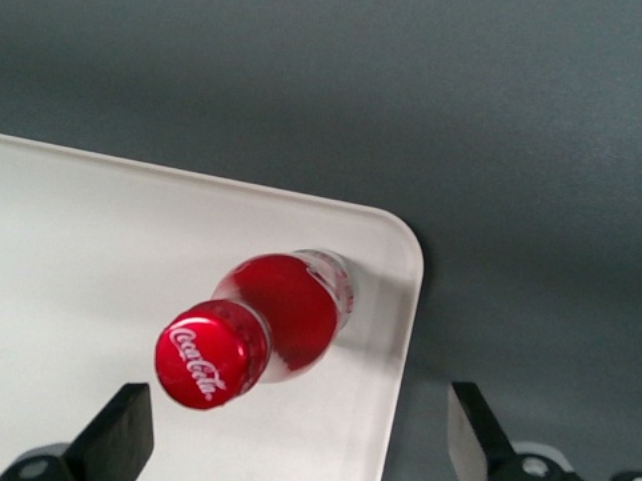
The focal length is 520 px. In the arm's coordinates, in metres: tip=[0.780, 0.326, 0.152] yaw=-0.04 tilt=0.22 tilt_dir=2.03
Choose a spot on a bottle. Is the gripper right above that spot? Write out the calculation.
Bottle: pixel (256, 328)
Going straight down, the gripper lands at: (314, 362)
Offset right in the picture ≈ -0.010 m
Offset up in the picture ≈ 0.021 m
Picture right, in the arm's axes = (cos(yaw), sin(yaw)) = (cos(-0.04), sin(-0.04)) = (0.999, -0.040)
Picture up, in the arm's axes = (-sin(yaw), cos(yaw)) = (0.040, 0.999)
Move = offset right × picture right + offset up × picture up = -0.010 × (0.999, -0.040) + 0.021 × (0.040, 0.999) = (-0.009, 0.021) m
Goal = tip + move = (0.780, 0.326) + (-0.009, 0.021) = (0.771, 0.347) m
Length of the move = √((-0.009)² + 0.021²) = 0.023 m
Lined up (within 0.02 m)? 0.023 ≥ 0.02, so no
